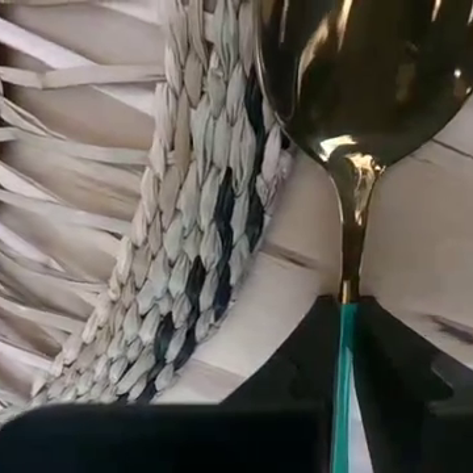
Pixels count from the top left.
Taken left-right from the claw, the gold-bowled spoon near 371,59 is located 0.2cm to the right.
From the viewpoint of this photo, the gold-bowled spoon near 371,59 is 7.7cm away.
